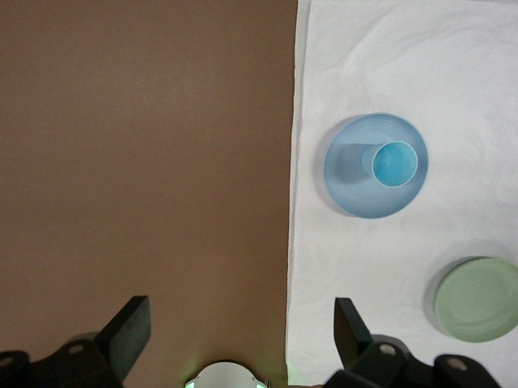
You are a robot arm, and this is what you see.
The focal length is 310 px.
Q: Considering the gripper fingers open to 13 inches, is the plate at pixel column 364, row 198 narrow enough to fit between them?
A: Yes.
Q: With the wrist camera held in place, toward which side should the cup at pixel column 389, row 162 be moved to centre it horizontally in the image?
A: Left.
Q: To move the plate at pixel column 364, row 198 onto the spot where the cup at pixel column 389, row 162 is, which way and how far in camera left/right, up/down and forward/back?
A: 1.2 inches right, 2.6 inches up, 1.7 inches back.
